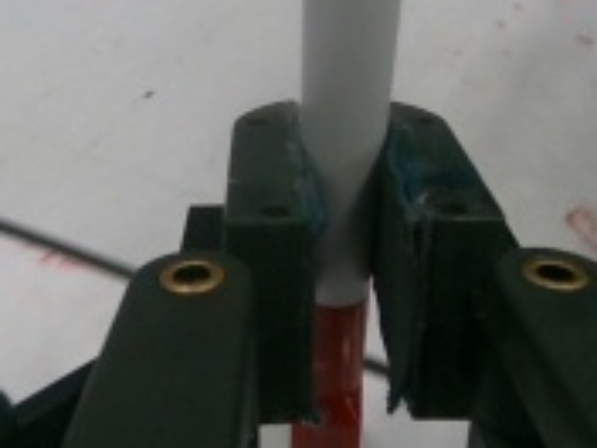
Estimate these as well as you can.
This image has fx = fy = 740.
The range offset of the red cap at pixel column 330, row 439 beyond the white marker at pixel column 361, row 11 is 1.1 in.
Along the camera's viewing axis, the spot at column 262, row 188 is 3.4 in out.
The spot at column 371, row 168 sits 3.8 in from the camera.
